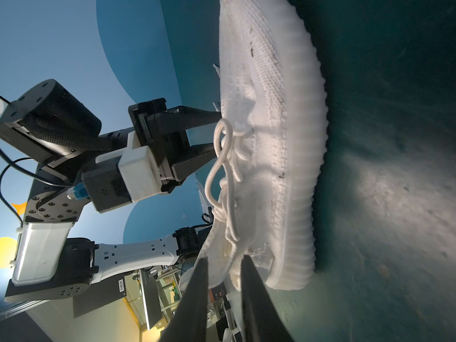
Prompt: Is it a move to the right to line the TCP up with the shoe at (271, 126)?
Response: yes

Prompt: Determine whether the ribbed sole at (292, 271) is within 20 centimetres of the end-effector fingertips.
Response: yes

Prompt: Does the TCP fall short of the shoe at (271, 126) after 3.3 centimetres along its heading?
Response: yes

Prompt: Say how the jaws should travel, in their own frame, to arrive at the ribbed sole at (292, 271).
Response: right by 5.8 centimetres, down by 6.0 centimetres, forward by 3.8 centimetres

